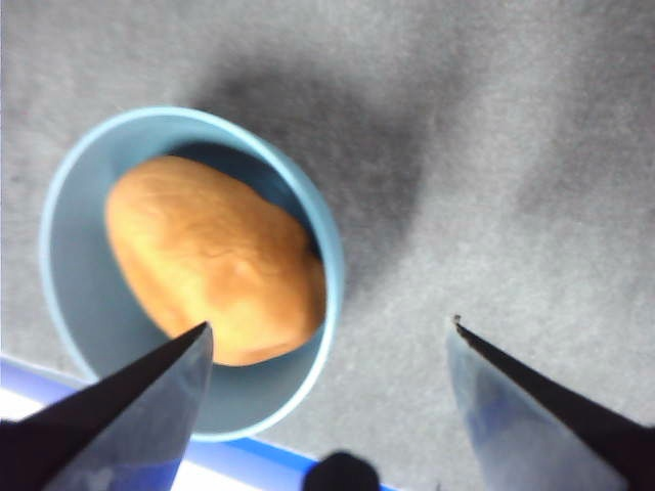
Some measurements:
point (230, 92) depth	20.5 centimeters
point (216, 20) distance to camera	20.1 centimeters
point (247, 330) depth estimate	16.1 centimeters
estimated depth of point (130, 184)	16.9 centimeters
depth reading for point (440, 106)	17.6 centimeters
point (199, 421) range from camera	18.0 centimeters
